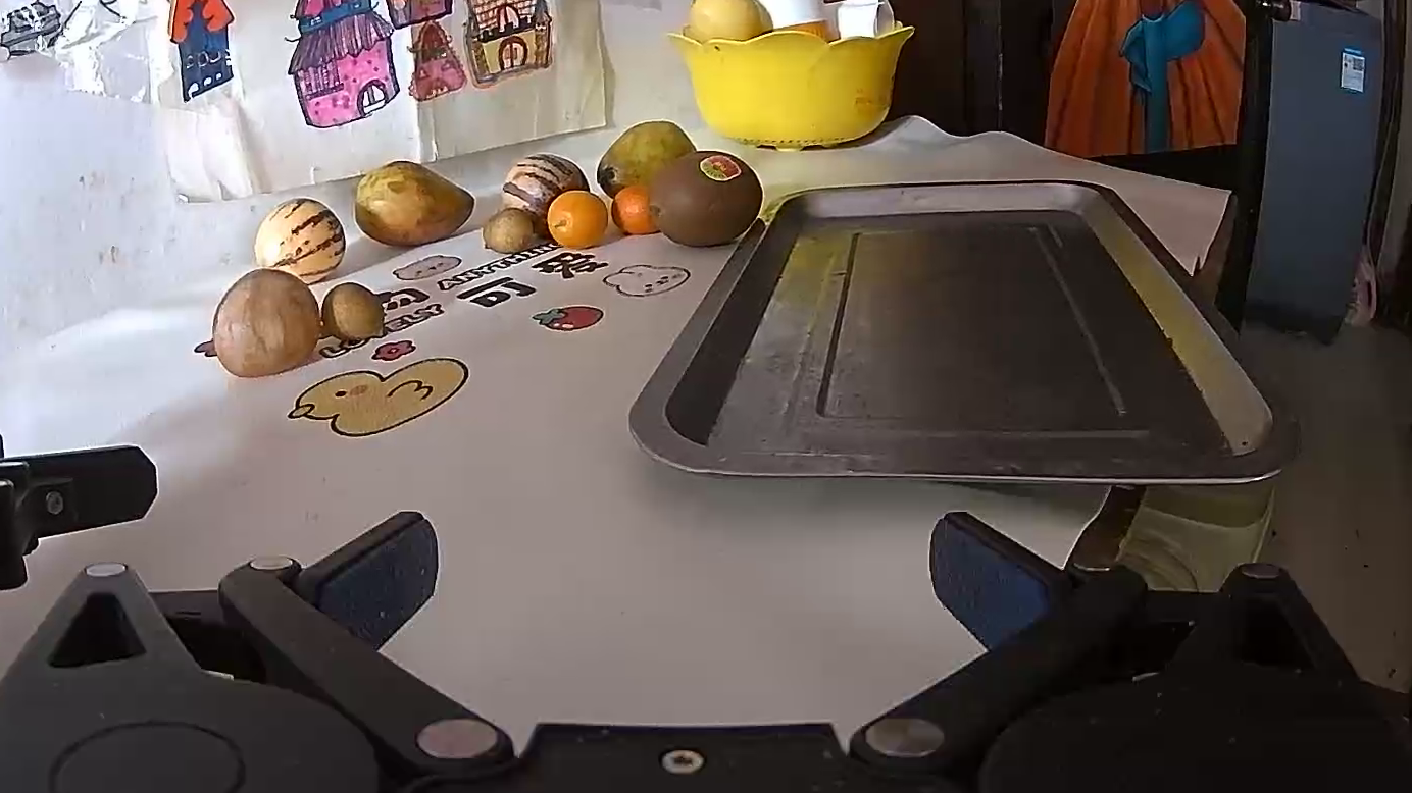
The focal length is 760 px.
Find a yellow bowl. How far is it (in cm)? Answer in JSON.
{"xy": [778, 91], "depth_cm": 56.9}
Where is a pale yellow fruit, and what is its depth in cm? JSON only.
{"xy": [722, 12], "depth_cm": 54.4}
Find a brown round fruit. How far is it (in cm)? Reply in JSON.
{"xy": [268, 325], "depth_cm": 28.5}
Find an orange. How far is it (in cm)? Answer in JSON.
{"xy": [574, 219], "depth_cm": 40.7}
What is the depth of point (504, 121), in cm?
56.5
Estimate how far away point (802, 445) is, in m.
0.226
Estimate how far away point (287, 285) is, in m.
0.294
